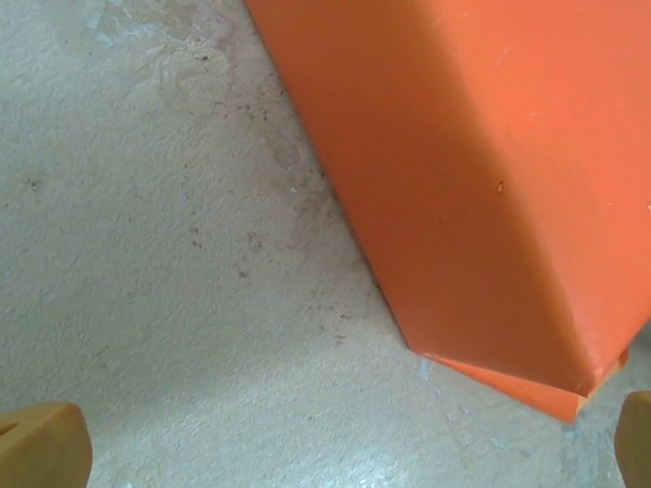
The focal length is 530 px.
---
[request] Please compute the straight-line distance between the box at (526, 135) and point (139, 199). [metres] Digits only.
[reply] 0.100
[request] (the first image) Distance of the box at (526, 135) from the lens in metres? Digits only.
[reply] 0.117
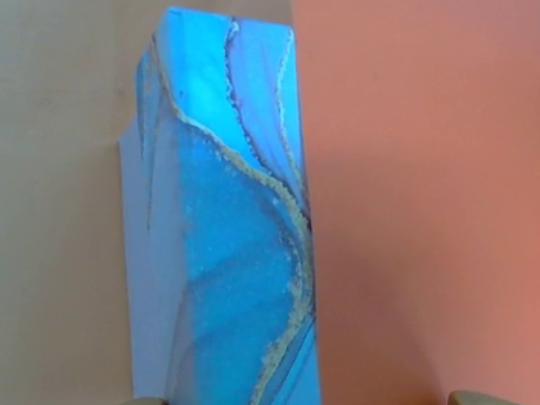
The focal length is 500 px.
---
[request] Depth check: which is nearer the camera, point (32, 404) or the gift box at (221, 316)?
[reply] gift box at (221, 316)
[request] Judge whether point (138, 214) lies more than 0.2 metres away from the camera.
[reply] nope
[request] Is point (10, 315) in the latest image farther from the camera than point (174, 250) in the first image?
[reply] nope
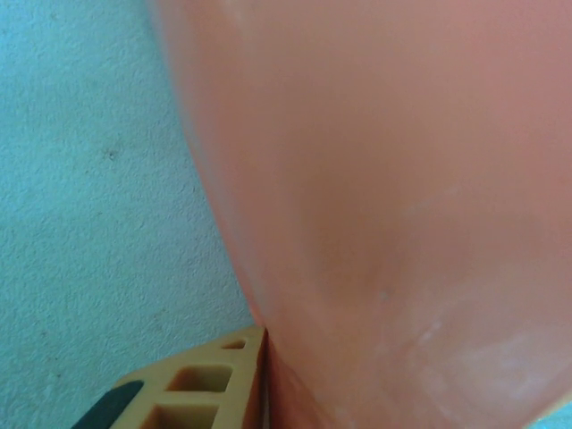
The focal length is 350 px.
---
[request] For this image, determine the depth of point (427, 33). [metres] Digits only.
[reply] 0.116
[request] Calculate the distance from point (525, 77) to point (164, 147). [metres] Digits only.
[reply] 0.127
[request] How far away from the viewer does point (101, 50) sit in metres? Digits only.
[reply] 0.099
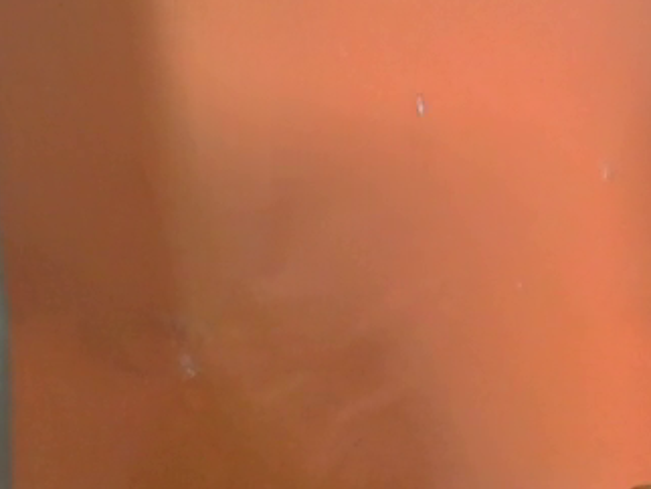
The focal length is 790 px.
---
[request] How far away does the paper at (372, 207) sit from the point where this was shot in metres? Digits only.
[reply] 0.113
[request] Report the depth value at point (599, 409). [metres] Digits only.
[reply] 0.139
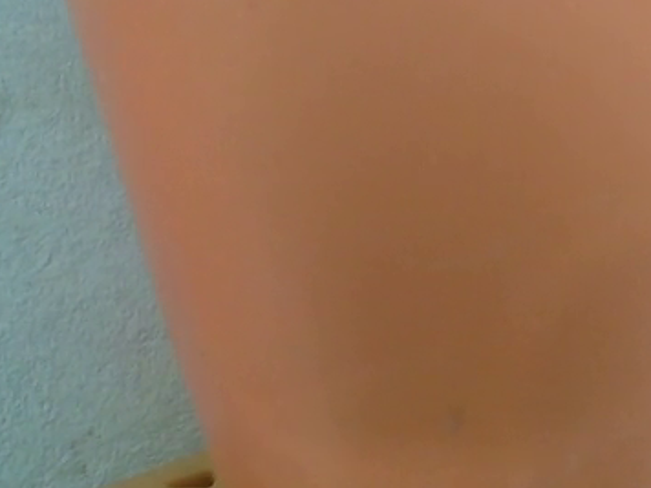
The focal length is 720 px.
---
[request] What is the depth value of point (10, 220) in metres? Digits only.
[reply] 0.096
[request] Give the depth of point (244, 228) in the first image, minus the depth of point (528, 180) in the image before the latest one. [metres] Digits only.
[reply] 0.026
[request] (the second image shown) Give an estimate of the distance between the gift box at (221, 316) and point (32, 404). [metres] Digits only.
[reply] 0.077
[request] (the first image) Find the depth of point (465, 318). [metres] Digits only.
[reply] 0.144
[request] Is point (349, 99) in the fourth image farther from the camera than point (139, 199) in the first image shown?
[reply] nope
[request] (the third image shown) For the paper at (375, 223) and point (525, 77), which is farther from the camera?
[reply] point (525, 77)
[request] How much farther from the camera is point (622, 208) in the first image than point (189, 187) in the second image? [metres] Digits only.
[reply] 0.058
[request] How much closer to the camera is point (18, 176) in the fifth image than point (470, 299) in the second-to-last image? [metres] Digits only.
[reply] 0.025
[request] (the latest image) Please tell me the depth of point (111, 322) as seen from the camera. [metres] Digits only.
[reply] 0.097
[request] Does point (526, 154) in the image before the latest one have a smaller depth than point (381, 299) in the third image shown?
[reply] nope
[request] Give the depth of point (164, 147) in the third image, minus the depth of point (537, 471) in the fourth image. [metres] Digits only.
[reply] -0.028
